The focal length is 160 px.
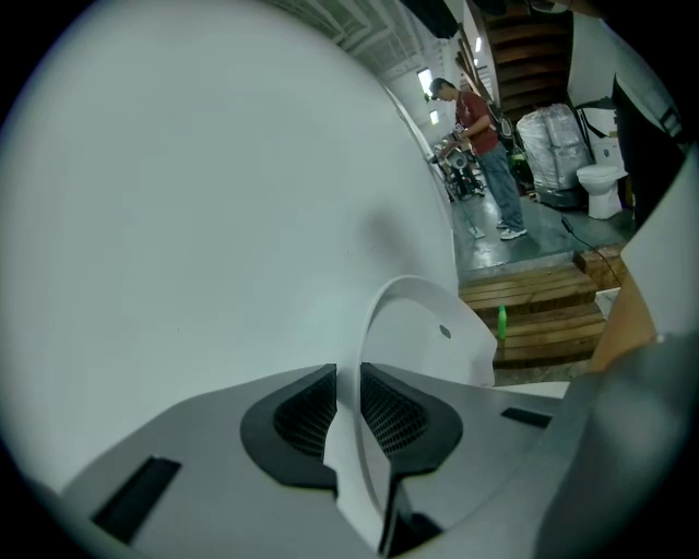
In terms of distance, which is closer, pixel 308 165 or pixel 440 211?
pixel 308 165

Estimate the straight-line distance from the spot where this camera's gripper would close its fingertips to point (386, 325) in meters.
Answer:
0.084

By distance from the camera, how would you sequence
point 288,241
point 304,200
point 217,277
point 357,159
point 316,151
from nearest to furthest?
point 217,277 < point 288,241 < point 304,200 < point 316,151 < point 357,159

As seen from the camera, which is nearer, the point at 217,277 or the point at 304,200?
the point at 217,277

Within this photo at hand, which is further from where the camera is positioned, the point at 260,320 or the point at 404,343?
the point at 404,343

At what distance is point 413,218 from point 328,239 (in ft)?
1.438

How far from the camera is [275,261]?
0.503 ft

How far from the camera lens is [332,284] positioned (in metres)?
0.203

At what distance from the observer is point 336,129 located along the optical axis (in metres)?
0.287

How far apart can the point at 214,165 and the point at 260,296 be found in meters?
0.139

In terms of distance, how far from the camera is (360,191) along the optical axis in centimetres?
29.9

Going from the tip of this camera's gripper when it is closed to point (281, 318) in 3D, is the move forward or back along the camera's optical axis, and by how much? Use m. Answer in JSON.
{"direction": "forward", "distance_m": 0.037}

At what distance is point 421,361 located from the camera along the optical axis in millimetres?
205

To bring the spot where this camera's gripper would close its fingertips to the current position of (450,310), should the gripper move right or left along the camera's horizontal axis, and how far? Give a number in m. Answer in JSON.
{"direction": "right", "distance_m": 0.156}

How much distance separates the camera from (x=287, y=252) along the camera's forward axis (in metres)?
0.165

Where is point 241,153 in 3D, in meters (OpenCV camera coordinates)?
(-0.117, -0.141, 0.135)

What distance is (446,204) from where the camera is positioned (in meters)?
1.939

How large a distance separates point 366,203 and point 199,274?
0.960ft

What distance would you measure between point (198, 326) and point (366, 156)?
0.467 meters

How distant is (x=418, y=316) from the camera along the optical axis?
0.221 metres

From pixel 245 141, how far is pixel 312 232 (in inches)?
5.52

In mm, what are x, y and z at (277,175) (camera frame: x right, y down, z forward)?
(-85, -127, 168)

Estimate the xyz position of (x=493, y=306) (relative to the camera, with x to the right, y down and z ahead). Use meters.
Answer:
(0.969, 0.169, 0.891)

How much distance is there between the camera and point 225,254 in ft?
0.390

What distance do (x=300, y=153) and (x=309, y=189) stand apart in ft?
0.216

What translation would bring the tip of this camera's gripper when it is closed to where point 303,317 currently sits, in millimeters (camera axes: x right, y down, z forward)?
(-55, -16, 55)

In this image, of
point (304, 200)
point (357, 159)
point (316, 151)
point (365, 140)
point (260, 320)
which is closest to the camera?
point (260, 320)
